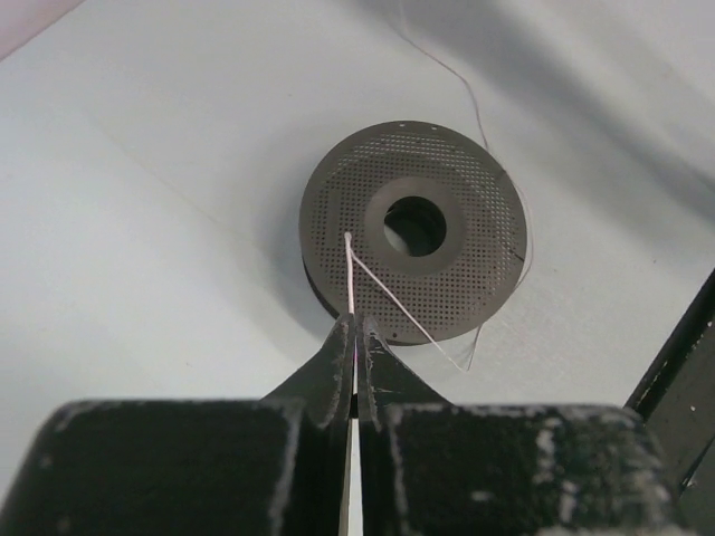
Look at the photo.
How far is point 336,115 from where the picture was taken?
Depth: 46.5 cm.
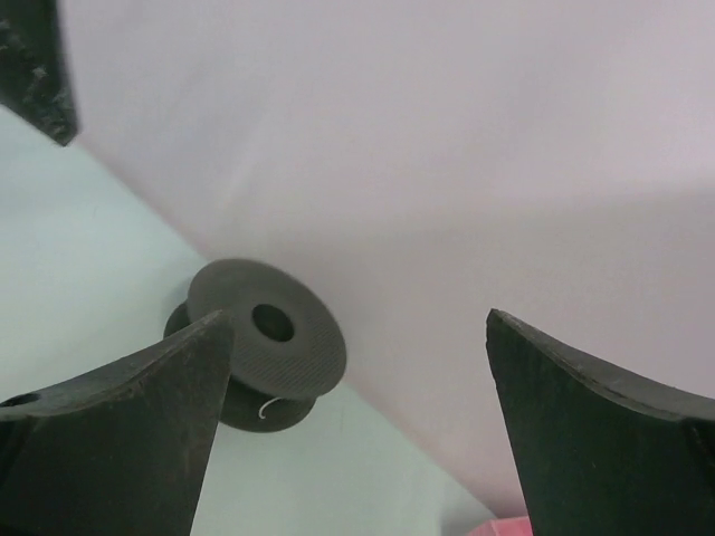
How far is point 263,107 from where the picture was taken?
Depth: 52.8 cm.
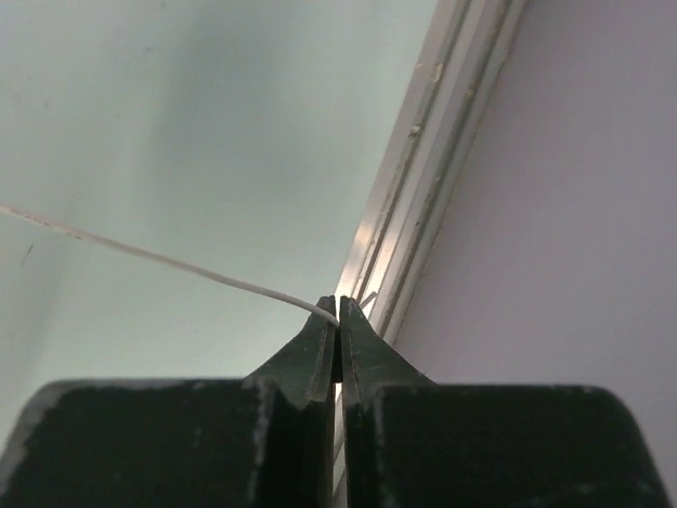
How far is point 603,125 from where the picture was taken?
Depth: 25.9 cm.
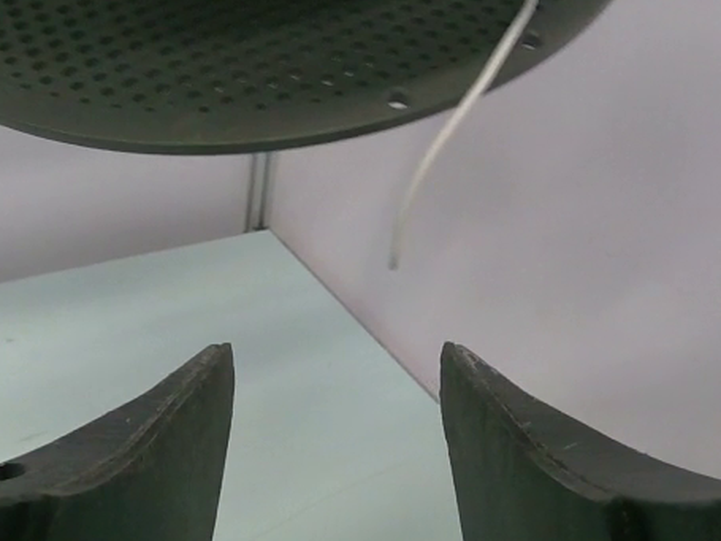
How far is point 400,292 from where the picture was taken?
Depth: 72.2 cm.
